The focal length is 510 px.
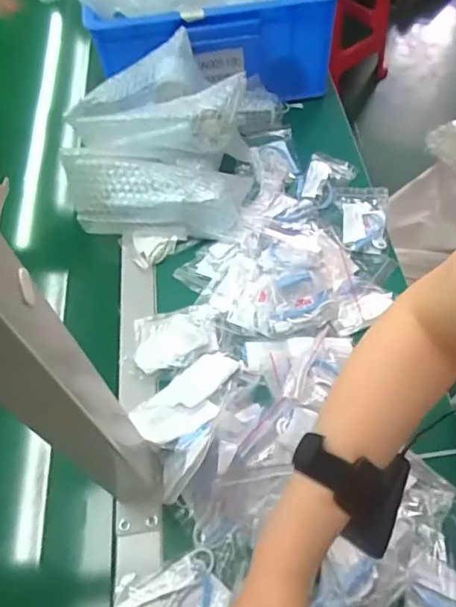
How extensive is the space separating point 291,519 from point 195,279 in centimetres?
34.1

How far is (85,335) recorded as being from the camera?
930mm

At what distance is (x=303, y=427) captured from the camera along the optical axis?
46.9cm

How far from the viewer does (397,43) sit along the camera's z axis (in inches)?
76.32

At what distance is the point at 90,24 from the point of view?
64.3 cm

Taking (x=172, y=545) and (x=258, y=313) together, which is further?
(x=258, y=313)

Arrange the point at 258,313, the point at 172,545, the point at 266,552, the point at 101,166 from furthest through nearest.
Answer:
the point at 101,166 → the point at 258,313 → the point at 172,545 → the point at 266,552

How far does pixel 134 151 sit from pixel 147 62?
0.400 ft

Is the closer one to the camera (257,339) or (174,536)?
(174,536)

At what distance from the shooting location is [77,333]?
3.036ft

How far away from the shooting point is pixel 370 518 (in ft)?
1.161

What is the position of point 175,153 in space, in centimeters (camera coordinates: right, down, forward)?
(-6.4, -18.4, 61.8)

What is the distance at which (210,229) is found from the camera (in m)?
0.611

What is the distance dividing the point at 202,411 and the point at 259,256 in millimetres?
187

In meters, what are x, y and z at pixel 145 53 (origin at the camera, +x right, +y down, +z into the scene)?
(-0.110, -0.333, 0.668)

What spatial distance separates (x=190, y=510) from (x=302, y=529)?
180mm

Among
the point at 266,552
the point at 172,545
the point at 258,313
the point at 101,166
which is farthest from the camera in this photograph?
the point at 101,166

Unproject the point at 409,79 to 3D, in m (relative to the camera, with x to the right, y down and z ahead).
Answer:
(0.743, -0.920, 2.022)

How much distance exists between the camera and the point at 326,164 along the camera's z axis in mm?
689

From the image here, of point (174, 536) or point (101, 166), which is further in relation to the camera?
point (101, 166)

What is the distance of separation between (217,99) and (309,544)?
48.4cm

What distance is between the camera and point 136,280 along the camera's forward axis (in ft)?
2.045

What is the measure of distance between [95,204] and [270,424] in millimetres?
338
